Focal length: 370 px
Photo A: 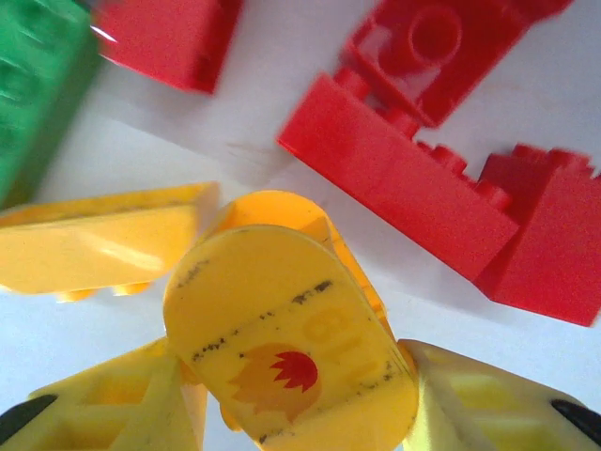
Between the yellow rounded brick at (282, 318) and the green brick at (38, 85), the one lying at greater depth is the green brick.
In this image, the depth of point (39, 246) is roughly 91 mm.
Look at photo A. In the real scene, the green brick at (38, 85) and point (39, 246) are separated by 41 mm, point to point.
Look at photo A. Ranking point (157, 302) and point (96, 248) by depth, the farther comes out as point (157, 302).
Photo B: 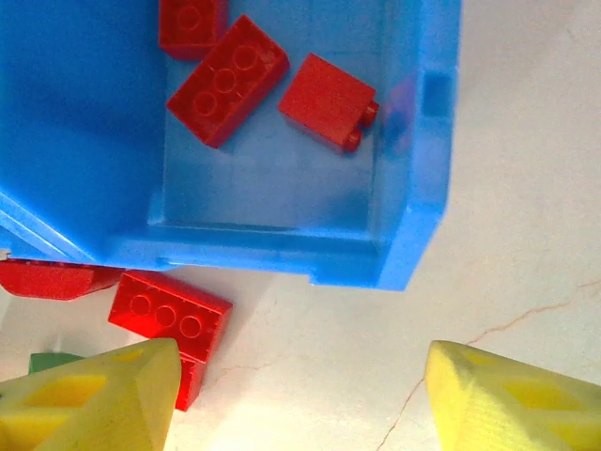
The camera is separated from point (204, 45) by 194 mm.
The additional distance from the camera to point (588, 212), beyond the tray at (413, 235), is 84 mm.
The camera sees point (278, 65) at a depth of 194 mm.
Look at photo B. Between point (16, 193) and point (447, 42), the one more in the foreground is point (447, 42).
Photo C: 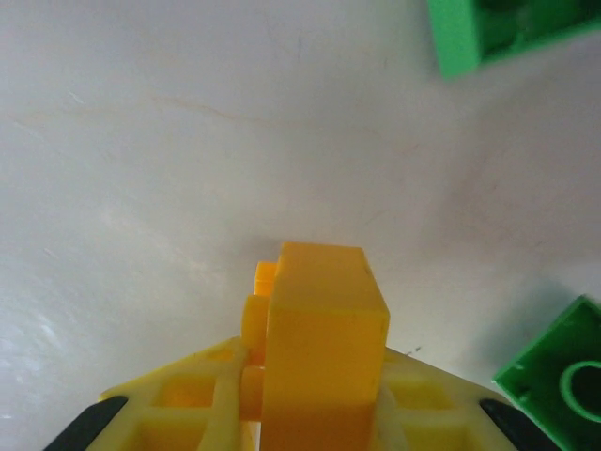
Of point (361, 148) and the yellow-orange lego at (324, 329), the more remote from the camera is point (361, 148).
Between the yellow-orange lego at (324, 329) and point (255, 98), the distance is 58 mm.
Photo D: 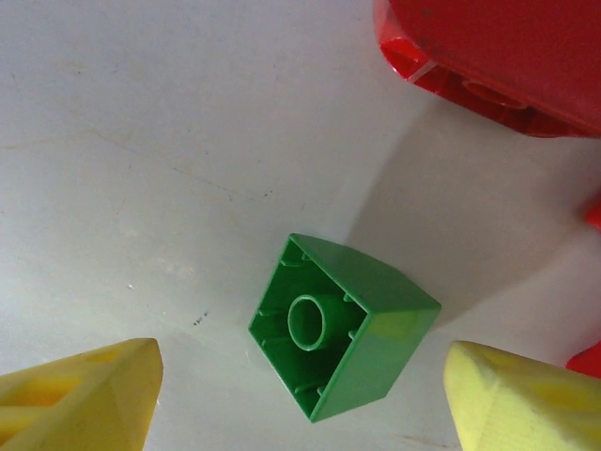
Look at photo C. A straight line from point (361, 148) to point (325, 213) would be 19 mm long.
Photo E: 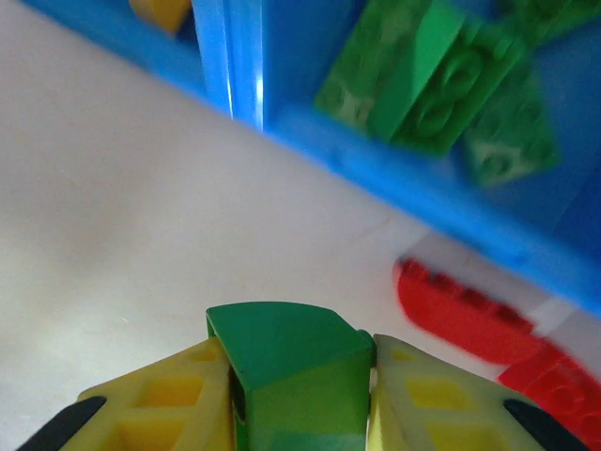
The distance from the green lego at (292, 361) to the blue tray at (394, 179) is 80 mm.
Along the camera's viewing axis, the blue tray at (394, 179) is 132 mm out.
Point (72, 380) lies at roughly 228 mm from the camera.
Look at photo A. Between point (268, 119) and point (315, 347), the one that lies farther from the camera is point (268, 119).
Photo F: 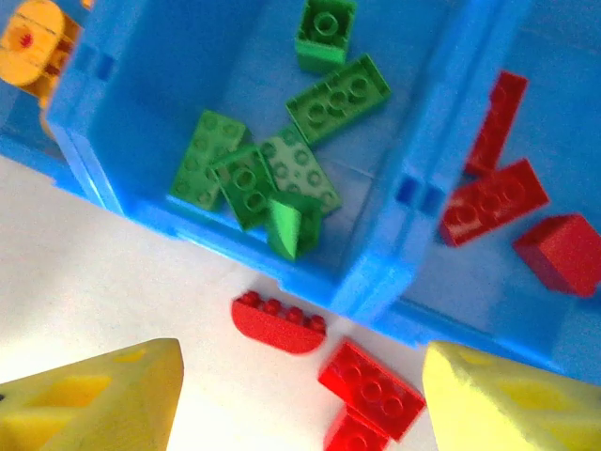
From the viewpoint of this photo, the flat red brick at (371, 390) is 234 mm away.
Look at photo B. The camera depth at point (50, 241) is 153 mm.
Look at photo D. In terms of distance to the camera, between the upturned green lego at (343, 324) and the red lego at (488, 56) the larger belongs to the upturned green lego.
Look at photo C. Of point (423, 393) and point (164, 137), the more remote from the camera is point (164, 137).
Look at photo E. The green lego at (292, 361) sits 75 mm from the camera.
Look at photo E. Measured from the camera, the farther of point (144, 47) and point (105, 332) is point (105, 332).
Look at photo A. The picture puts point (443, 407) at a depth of 62 mm.
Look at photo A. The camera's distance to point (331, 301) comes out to 68 mm.
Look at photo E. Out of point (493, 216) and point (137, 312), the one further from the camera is point (137, 312).
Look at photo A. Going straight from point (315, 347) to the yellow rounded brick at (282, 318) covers 9 mm.
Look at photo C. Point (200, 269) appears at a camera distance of 102 mm.
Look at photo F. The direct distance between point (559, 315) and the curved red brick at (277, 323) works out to 188 mm.
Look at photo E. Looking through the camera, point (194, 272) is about 207 mm away.
